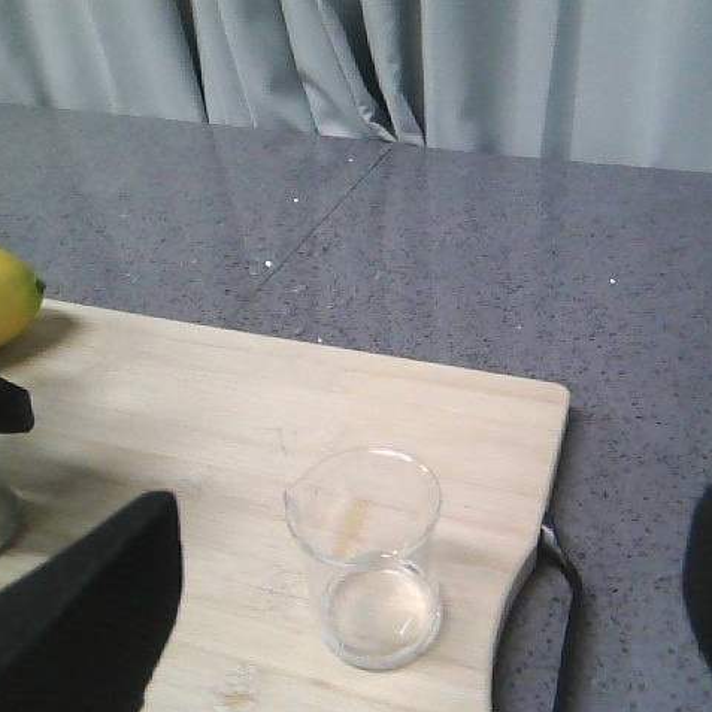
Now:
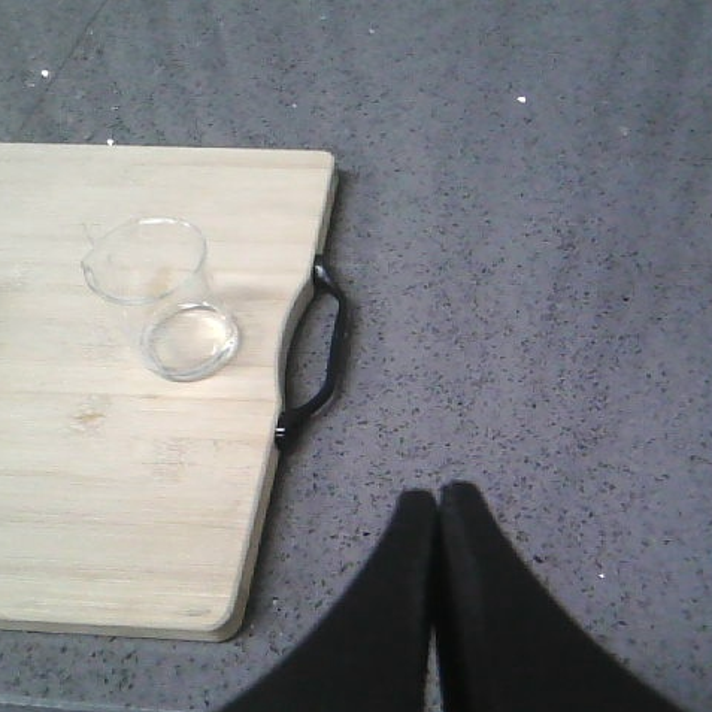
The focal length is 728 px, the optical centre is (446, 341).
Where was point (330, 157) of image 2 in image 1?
[566, 392]
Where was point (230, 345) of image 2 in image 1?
[432, 627]
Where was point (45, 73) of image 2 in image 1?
[269, 264]
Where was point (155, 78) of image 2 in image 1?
[376, 282]
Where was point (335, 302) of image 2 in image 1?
[563, 582]
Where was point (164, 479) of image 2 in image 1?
out of view
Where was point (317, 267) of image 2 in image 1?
[545, 531]
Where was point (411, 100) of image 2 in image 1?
[653, 338]
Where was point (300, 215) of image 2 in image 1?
[528, 458]
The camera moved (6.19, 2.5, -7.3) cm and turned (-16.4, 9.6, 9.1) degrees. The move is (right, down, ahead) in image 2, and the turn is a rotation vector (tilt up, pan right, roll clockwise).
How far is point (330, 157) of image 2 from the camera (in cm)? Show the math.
In image 1: (566, 392)
Lens distortion: small
Corrected for the turn = (566, 392) rotated by (16.4, -9.6, -9.1) degrees = (434, 172)
Parallax in x = 434 - 330 = 104 px
Pixels from centre = 434 - 446 = -12 px
Depth = (focal length * move right - pixels from centre * move ahead) / parallax = (728 * 6.19 - (-12) * (-7.3)) / 104 = (4506.32 - 87.6) / 104 = 4418.72 / 104 = 42.5 cm
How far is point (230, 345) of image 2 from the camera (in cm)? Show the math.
In image 1: (432, 627)
Lens distortion: small
Corrected for the turn = (432, 627) rotated by (16.4, -9.6, -9.1) degrees = (341, 416)
Parallax in x = 341 - 230 = 111 px
Pixels from centre = 341 - 446 = -105 px
Depth = (focal length * move right - pixels from centre * move ahead) / parallax = (728 * 6.19 - (-105) * (-7.3)) / 111 = (4506.32 - 766.5) / 111 = 3739.82 / 111 = 33.7 cm
